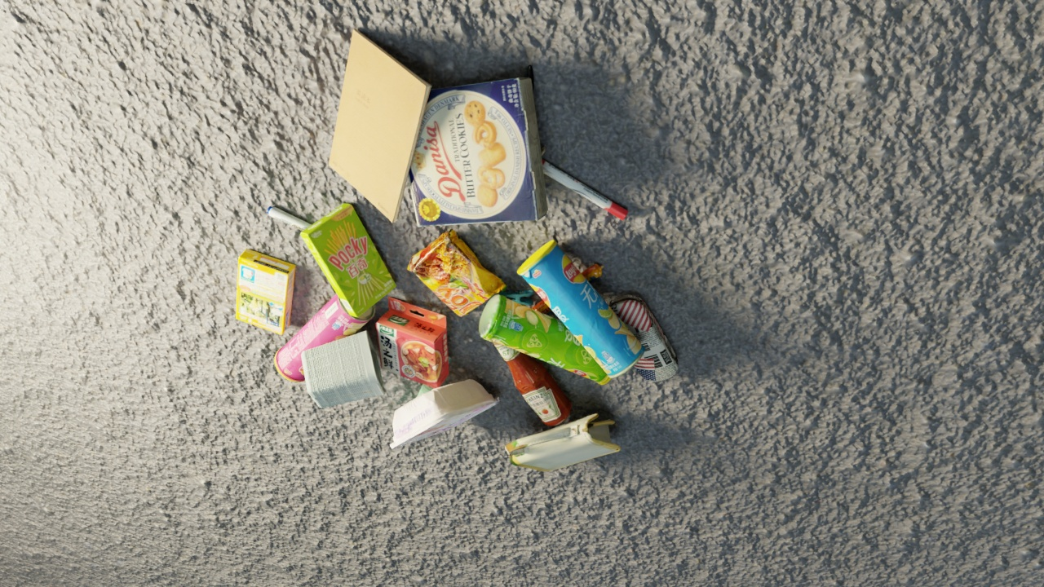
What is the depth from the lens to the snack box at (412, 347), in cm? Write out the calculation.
Edges: (389, 296), (439, 385)
Physical size across the line of sight ≈ 16.8 cm
Size in pixels = √((439 − 389)² + (385 − 296)²) = 102 px
Focal length ≈ 750 px
Depth = focal length × physical size ÷ size in pixels = 750 × 16.8 ÷ 102 = 123.5 cm
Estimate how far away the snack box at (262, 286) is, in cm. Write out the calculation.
Edges: (264, 253), (264, 329)
Physical size across the line of sight ≈ 12.8 cm
Size in pixels = 329 − 253 = 76 px
Depth = focal length × physical size ÷ size in pixels = 750 × 12.8 ÷ 76 = 126.3 cm
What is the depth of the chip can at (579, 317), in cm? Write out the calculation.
Edges: (533, 253), (632, 366)
Physical size across the line of sight ≈ 21.8 cm
Size in pixels = √((632 − 533)² + (366 − 253)²) = 150 px
Depth = focal length × physical size ÷ size in pixels = 750 × 21.8 ÷ 150 = 109.0 cm
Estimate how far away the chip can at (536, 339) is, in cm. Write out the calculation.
Edges: (478, 323), (609, 378)
Physical size across the line of sight ≈ 21.7 cm
Size in pixels = √((609 − 478)² + (378 − 323)²) = 142 px
Depth = focal length × physical size ÷ size in pixels = 750 × 21.7 ÷ 142 = 114.6 cm
